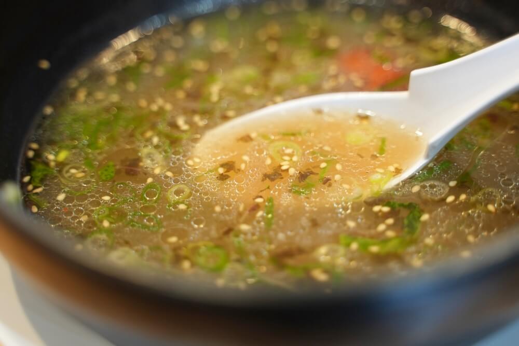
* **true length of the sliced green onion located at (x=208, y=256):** 11 mm
